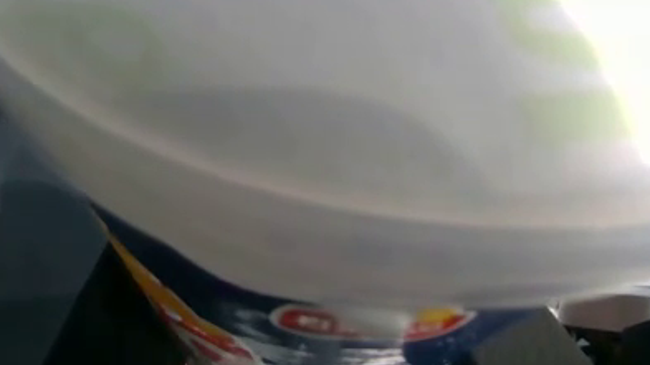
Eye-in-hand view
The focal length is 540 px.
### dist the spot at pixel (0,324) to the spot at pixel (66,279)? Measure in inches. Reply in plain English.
Looks like 1.2 inches.

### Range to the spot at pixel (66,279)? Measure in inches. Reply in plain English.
Looks like 8.8 inches.

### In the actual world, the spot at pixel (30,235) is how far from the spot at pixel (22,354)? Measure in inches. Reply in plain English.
About 2.0 inches.

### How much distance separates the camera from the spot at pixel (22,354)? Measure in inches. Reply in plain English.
Maybe 8.1 inches.

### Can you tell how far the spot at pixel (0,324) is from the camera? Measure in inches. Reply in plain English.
Roughly 8.1 inches.

